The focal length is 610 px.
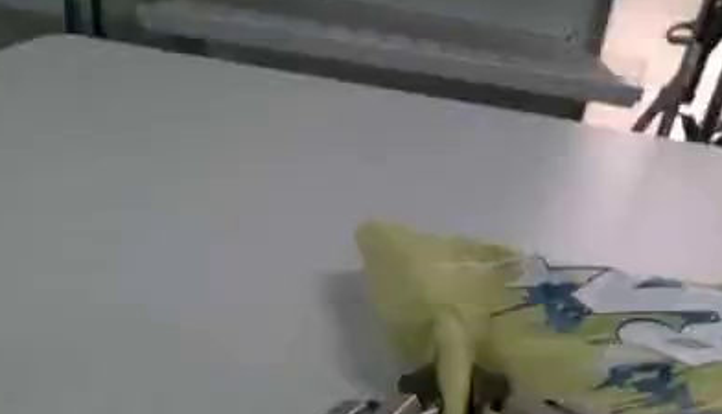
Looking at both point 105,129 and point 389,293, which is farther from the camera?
point 105,129

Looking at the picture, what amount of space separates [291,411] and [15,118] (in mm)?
300

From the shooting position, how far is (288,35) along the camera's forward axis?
1.079m

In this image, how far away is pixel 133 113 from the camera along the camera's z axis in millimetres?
441

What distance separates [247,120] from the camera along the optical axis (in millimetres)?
462

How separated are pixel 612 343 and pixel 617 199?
0.708 feet

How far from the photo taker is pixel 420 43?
1136 mm

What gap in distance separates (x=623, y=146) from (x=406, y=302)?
384 millimetres

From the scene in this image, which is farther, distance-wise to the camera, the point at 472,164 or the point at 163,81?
the point at 163,81

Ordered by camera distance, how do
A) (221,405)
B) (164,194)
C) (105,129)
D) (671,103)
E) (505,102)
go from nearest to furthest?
(221,405) < (164,194) < (105,129) < (671,103) < (505,102)

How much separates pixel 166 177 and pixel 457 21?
1.148 meters

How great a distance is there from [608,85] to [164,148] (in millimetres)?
925

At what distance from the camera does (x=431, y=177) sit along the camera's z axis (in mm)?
413

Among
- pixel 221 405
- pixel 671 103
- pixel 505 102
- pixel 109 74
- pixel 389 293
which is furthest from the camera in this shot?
pixel 505 102

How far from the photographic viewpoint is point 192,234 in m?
0.306

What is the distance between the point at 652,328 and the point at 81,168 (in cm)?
30.6

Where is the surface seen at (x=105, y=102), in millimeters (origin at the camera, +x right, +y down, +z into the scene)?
(-180, -74, 454)

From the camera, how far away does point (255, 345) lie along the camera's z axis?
23.8cm

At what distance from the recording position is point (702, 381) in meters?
0.214

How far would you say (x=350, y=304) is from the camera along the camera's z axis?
10.62 inches

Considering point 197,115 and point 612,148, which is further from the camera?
point 612,148

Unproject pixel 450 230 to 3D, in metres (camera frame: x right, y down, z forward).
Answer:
(0.052, 0.014, 0.345)

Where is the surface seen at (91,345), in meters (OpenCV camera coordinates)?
(-0.097, 0.050, 0.227)
